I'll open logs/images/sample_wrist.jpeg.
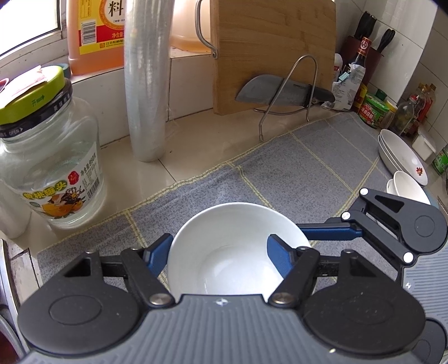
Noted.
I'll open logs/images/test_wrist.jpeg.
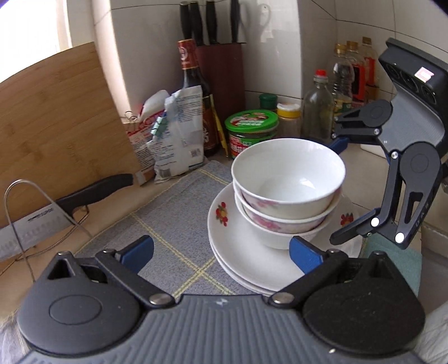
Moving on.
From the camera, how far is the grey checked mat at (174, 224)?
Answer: approximately 29.9 cm
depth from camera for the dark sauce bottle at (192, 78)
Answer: approximately 34.9 cm
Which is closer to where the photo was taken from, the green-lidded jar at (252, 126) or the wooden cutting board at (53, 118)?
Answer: the wooden cutting board
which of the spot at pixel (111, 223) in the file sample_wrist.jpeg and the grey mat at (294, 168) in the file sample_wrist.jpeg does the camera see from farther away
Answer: the grey mat at (294, 168) in the file sample_wrist.jpeg
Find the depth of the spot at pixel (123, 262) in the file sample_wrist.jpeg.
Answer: approximately 8.4 cm
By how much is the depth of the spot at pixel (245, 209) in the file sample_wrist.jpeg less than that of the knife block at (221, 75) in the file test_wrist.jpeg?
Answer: 22.7 cm
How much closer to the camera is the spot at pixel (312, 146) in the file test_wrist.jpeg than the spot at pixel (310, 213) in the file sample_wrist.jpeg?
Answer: 4.1 cm
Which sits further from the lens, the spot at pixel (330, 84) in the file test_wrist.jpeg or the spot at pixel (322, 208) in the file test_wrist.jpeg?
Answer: the spot at pixel (330, 84) in the file test_wrist.jpeg
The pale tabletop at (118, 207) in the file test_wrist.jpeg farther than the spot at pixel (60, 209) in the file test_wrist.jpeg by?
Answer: approximately 11.0 cm
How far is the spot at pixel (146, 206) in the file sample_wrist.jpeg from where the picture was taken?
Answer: approximately 21.8 cm
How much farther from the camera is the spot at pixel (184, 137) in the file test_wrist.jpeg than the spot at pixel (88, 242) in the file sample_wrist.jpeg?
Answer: 18.9 cm
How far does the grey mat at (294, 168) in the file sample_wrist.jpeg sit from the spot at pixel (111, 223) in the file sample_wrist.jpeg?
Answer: approximately 25.8 cm
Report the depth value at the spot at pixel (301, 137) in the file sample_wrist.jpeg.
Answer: approximately 36.1 cm
